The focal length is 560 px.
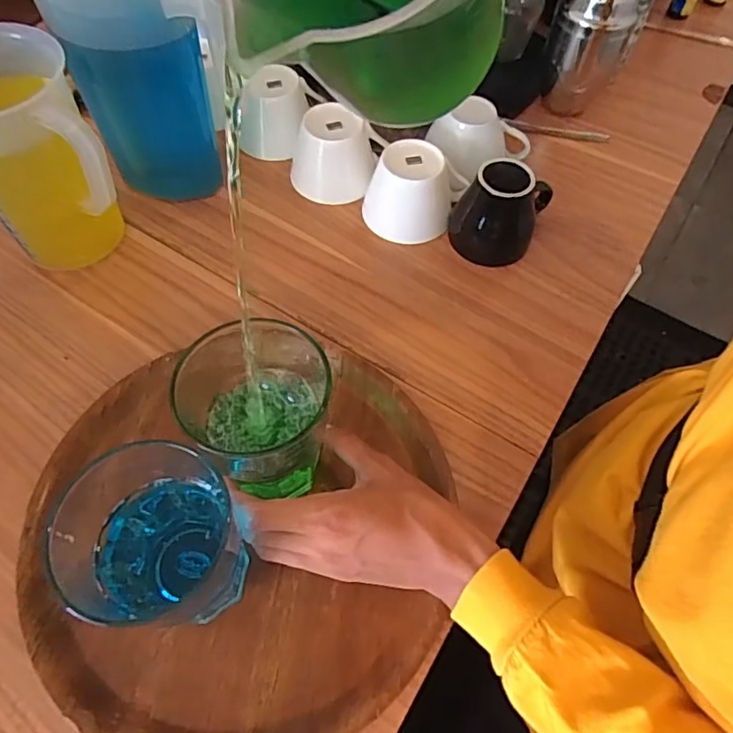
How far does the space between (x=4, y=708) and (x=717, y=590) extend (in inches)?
16.00

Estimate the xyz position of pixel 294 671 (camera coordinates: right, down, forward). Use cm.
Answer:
(-4.6, 19.3, 35.5)

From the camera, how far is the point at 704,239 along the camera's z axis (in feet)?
5.875

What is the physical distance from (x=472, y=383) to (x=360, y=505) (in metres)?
0.180

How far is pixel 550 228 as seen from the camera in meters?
0.557

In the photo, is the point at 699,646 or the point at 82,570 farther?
the point at 82,570

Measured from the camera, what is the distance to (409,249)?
54.0 cm

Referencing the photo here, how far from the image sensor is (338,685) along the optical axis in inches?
13.73

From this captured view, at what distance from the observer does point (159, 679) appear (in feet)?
1.146

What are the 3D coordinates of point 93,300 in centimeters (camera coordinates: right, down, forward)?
(-24.7, -6.0, 49.7)

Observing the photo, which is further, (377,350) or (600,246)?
(600,246)

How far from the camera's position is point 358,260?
535 millimetres

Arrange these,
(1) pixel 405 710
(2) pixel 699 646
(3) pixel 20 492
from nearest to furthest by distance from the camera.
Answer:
(2) pixel 699 646 < (1) pixel 405 710 < (3) pixel 20 492

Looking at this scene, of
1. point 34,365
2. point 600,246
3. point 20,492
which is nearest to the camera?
point 20,492

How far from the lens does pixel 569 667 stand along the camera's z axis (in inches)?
11.31

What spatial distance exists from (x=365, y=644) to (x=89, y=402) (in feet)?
0.928

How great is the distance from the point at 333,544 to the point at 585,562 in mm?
181

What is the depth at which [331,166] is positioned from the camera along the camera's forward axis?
0.545 metres

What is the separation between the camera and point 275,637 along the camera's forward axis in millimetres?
360

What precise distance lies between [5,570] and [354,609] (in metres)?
0.241

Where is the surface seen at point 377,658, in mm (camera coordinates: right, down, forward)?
(7, 184, 355)

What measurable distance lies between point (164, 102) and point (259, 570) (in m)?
0.430
